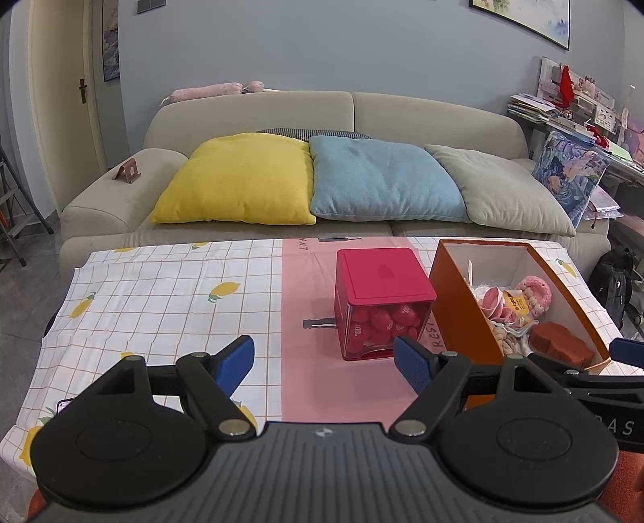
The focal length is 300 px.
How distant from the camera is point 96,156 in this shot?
2207 millimetres

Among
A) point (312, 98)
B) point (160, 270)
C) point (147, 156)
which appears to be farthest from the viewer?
point (312, 98)

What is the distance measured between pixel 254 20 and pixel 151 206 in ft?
3.419

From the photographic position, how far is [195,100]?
1183mm

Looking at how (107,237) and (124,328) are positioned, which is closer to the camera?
(124,328)

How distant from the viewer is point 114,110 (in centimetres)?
200.5

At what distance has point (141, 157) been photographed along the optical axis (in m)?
1.029

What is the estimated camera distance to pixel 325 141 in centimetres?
89.6

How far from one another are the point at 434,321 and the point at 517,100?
1598mm

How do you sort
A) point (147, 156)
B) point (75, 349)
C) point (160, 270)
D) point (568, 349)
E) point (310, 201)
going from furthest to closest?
1. point (147, 156)
2. point (310, 201)
3. point (160, 270)
4. point (75, 349)
5. point (568, 349)

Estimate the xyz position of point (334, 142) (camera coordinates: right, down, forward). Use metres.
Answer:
(0.034, -0.401, 0.889)

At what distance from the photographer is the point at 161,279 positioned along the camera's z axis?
22.00 inches

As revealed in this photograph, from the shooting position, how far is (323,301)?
1.738ft

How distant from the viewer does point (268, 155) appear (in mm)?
794

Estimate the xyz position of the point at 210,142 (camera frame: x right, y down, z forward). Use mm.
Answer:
(-385, -431, 898)

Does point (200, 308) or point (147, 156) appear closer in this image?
point (200, 308)

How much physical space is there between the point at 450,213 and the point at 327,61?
104.6cm

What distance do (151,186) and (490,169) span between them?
115.2cm

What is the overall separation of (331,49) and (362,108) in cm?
37.2

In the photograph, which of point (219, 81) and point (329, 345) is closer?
point (329, 345)

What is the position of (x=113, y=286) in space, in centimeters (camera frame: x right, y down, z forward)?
(-45.9, 3.8, 53.7)

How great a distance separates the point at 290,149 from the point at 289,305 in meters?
0.548

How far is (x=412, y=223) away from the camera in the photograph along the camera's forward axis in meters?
0.769
